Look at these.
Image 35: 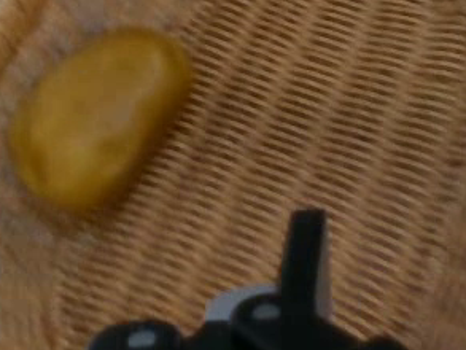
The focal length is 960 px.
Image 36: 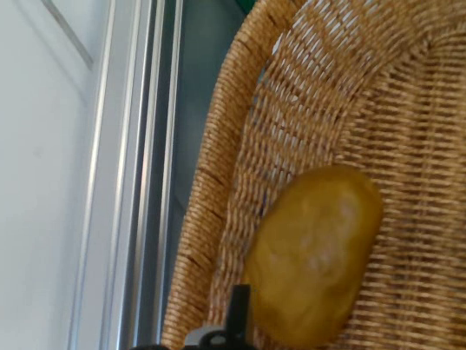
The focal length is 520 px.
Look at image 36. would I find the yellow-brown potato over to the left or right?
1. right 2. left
1
